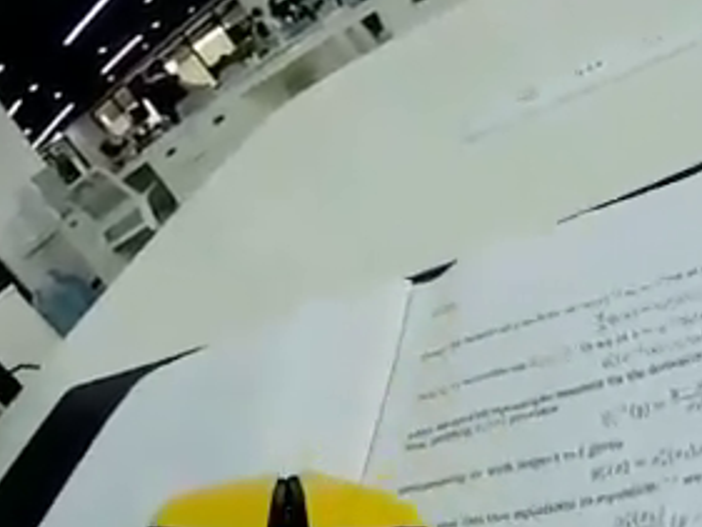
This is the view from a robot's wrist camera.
Estimate the depth separation of point column 563, row 3 relative to point column 448, row 343. Roughly is fine. -> ~29cm.
Judging from the image, how far is point column 448, row 343 from point column 1, row 176? Roughly is fine. -> ~463cm.
How far away does point column 408, row 3 sit from the point where this was shot? Roughly is fine. -> ~199cm.
For this image, determine the depth of point column 603, row 56. Roughly is fine. -> ~30cm.
Point column 498, row 46 and point column 23, row 111: how much farther off is the second one? Roughly is fine. -> ~406cm.
